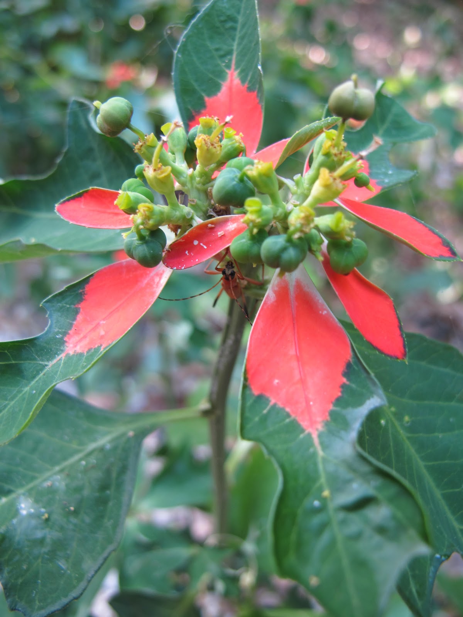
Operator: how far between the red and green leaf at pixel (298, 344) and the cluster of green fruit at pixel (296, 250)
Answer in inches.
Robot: 0.5 inches.
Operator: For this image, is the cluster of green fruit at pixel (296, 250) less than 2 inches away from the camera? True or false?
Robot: False.
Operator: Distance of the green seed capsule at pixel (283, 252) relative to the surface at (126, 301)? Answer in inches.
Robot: 1.0 inches.
